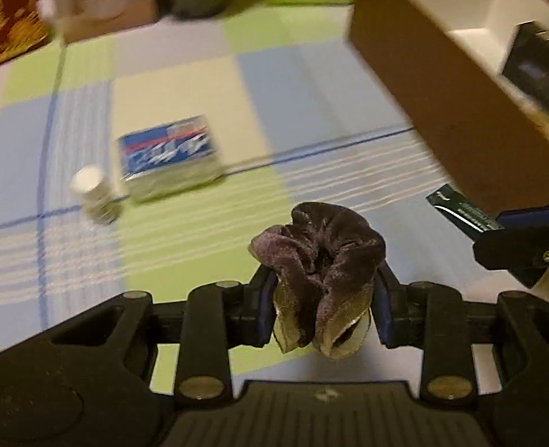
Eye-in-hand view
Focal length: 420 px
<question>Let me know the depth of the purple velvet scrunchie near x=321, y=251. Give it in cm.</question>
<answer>14.1 centimeters</answer>
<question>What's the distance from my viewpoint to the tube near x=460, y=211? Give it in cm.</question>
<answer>19.1 centimeters</answer>
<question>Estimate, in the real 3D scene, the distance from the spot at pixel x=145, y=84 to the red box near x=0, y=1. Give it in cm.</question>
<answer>22.9 centimeters</answer>
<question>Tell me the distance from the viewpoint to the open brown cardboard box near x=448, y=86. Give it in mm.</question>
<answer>331 millimeters</answer>
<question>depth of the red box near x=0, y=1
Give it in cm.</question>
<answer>38.2 centimeters</answer>
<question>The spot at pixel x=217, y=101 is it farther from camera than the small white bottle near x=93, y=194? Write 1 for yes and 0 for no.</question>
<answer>1</answer>
